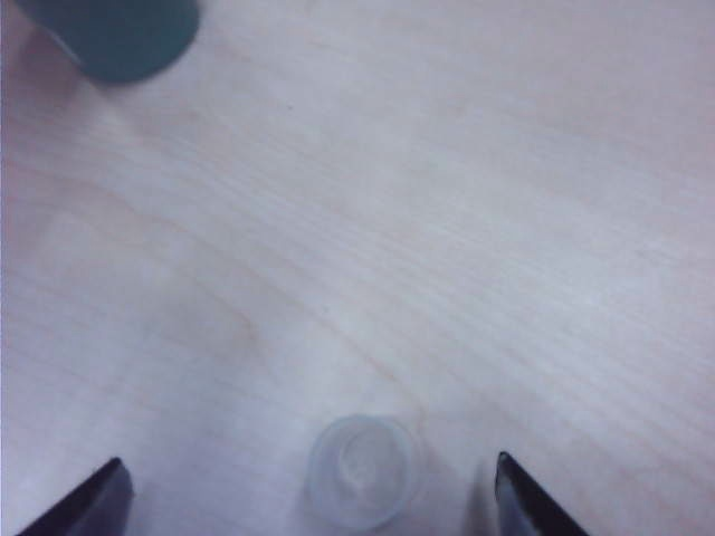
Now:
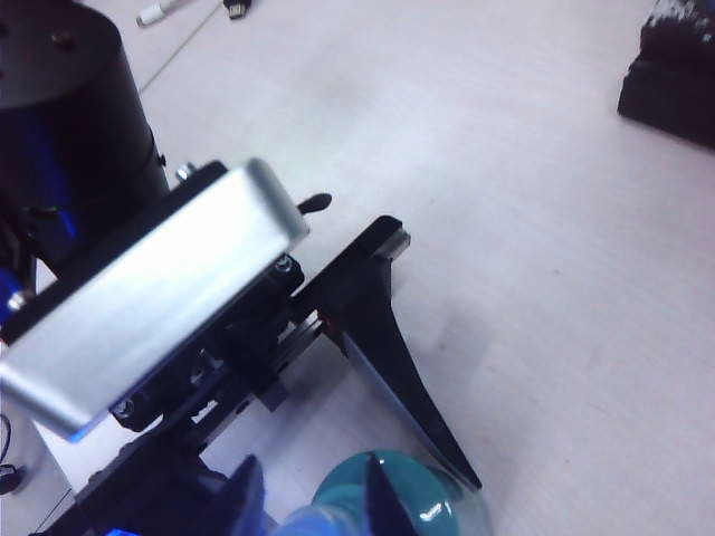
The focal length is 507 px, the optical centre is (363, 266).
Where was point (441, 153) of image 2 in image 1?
out of view
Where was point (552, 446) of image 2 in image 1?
[267, 105]
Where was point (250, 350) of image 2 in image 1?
moved
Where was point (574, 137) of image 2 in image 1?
out of view
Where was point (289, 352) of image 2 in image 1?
moved
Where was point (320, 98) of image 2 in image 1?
out of view
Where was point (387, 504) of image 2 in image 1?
on the gripper
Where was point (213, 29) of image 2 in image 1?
out of view
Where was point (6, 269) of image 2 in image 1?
moved
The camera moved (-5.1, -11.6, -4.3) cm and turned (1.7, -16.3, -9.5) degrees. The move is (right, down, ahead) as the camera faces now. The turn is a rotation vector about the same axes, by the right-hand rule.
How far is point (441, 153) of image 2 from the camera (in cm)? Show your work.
Match in image 1: out of view, so can't triangulate
Estimated depth ≈ 27.6 cm
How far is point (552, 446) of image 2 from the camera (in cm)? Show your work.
Match in image 1: (267, 105)
Lens distortion: small
Corrected for the turn = (267, 105) rotated by (-1.7, 16.3, 9.5) degrees = (438, 121)
Parallax in y = 121 - 446 = -325 px
Pixels from centre = 121 - 266 = -145 px
Depth = (focal length · move down - pixels from centre · move ahead) / parallax = (507 · (-11.6) - (-145) · (-4.3)) / (-325) = (-5881.2 - 623.5) / (-325) = -6504.7 / (-325) = 20.0 cm
